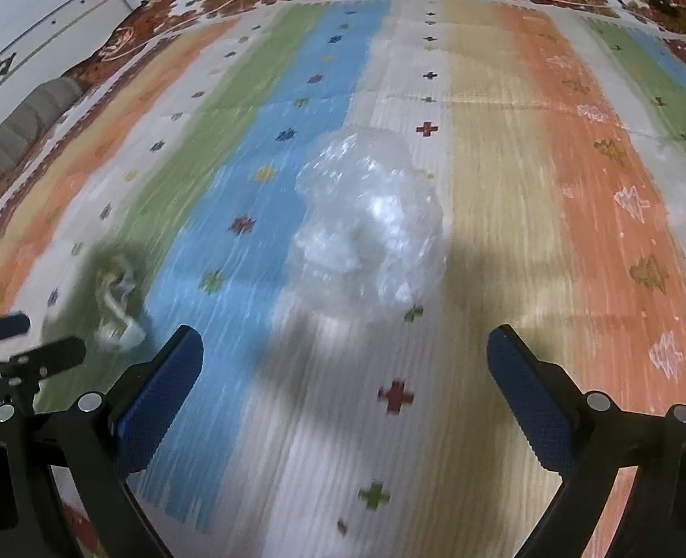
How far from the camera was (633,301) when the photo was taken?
186 millimetres

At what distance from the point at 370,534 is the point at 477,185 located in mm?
253

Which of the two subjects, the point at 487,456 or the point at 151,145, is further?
the point at 151,145

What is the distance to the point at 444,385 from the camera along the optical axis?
19.2cm

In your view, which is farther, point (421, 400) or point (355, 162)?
point (421, 400)

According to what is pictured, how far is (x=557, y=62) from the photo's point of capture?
34.6 cm

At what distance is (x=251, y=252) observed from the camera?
0.265 meters

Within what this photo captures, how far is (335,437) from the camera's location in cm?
18.5

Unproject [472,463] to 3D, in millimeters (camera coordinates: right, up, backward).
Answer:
(68, -102, -164)

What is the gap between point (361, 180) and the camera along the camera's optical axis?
0.531 feet

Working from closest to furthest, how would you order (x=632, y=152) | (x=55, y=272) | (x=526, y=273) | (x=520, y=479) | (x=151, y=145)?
(x=520, y=479) → (x=526, y=273) → (x=632, y=152) → (x=55, y=272) → (x=151, y=145)

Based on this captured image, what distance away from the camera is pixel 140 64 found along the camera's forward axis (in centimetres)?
60.8

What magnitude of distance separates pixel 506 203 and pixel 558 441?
220mm

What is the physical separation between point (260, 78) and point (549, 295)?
17.19 inches

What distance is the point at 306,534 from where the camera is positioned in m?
0.156

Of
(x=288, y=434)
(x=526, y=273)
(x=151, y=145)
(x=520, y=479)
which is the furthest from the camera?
(x=151, y=145)

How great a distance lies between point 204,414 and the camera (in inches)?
7.95

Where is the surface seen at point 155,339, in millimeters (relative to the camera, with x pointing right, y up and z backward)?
(-140, -49, -237)

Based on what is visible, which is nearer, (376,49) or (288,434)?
(288,434)

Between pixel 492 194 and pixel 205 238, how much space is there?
9.30 inches

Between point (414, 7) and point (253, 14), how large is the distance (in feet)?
1.197

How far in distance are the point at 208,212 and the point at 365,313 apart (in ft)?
0.572

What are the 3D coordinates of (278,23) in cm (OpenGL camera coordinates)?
(-12.5, 47.7, -53.4)
